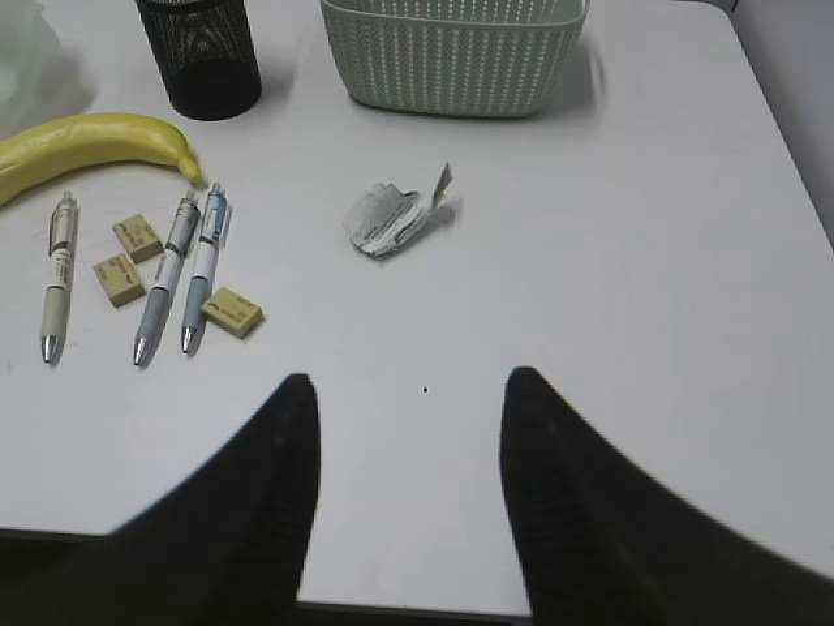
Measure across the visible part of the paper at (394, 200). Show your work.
Real size: about 4.6 cm
Edge pixels: (378, 184), (423, 228)
Size in pixels = sqrt((423 - 378)^2 + (228 - 184)^2) = 63 px
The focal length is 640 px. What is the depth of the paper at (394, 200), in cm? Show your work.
Depth = focal length * real size / size in pixels = 640 * 4.6 / 63 = 46.7 cm
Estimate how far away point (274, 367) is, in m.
0.377
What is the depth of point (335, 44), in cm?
48.2
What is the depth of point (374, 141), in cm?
50.1
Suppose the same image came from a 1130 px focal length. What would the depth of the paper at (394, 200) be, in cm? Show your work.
Depth = focal length * real size / size in pixels = 1130 * 4.6 / 63 = 82.5 cm
